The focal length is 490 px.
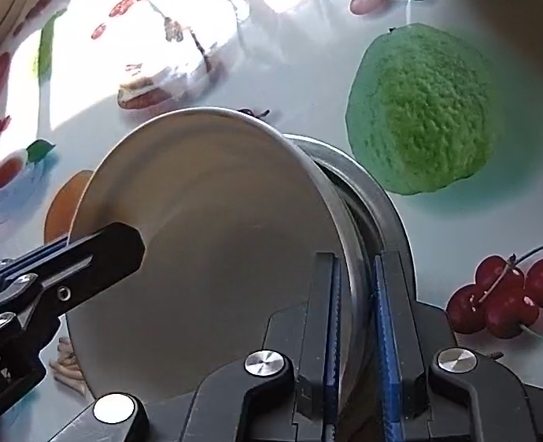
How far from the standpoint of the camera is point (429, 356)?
0.081 m

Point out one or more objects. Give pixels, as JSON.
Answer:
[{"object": "steel bowl", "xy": [377, 217]}]

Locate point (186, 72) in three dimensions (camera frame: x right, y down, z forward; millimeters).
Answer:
(-55, -92, 293)

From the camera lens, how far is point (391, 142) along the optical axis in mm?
206

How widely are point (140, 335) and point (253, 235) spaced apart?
0.059m

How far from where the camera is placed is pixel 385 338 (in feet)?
0.285

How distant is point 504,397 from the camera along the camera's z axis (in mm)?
66

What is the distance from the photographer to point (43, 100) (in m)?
0.381

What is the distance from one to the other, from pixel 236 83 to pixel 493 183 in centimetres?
15.4

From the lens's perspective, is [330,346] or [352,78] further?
[352,78]

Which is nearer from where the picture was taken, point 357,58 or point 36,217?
point 357,58

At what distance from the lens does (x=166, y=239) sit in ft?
0.557

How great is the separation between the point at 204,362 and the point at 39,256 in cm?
6.7

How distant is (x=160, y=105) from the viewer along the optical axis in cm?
29.4

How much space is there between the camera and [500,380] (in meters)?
0.070

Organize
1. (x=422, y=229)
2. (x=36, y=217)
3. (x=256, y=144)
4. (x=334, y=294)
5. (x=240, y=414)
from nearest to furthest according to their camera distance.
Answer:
(x=240, y=414)
(x=334, y=294)
(x=256, y=144)
(x=422, y=229)
(x=36, y=217)

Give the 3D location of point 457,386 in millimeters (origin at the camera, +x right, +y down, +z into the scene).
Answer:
(29, 28, 72)

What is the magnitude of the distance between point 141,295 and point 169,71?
0.594 feet
